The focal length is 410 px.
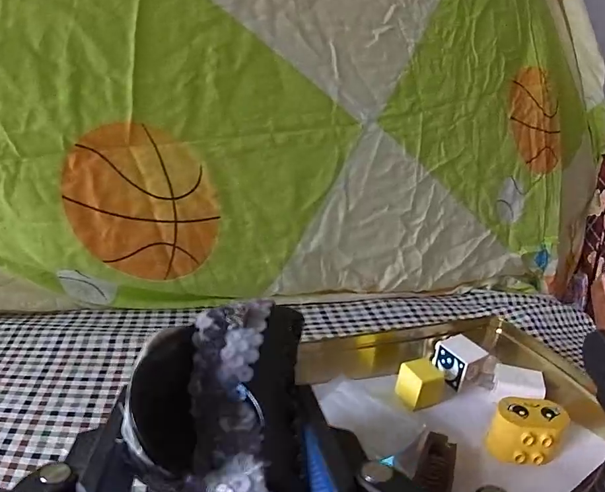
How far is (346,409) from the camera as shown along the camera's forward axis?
0.256 metres

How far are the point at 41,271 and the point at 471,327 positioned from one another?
0.436 metres

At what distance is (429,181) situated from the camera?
475 millimetres

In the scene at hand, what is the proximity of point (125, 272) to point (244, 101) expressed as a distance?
20.9cm

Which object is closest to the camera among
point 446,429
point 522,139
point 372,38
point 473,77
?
point 446,429

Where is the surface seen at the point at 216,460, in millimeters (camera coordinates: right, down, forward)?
(-18, 50, 83)

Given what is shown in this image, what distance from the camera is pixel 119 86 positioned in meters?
0.326

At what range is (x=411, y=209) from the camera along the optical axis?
0.475 meters

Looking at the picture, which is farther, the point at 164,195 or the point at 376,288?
the point at 376,288

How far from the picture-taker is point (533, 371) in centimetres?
30.8

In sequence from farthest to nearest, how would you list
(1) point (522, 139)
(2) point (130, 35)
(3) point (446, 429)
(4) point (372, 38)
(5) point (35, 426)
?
(1) point (522, 139) → (4) point (372, 38) → (2) point (130, 35) → (3) point (446, 429) → (5) point (35, 426)

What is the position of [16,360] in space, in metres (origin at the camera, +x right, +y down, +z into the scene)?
(-0.262, 0.103, 0.294)

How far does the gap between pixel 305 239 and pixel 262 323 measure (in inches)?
12.80

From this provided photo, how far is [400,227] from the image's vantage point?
0.476 metres

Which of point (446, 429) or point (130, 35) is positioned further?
point (130, 35)

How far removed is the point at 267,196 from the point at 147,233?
0.125 meters

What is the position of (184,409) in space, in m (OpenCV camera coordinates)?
(-0.028, 0.041, 0.092)

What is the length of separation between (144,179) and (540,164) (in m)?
0.549

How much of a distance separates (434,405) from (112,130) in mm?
368

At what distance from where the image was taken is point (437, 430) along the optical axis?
0.269 metres

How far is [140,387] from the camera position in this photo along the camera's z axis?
0.276ft

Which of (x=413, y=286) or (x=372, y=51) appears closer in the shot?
(x=372, y=51)

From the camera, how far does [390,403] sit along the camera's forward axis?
29.8cm
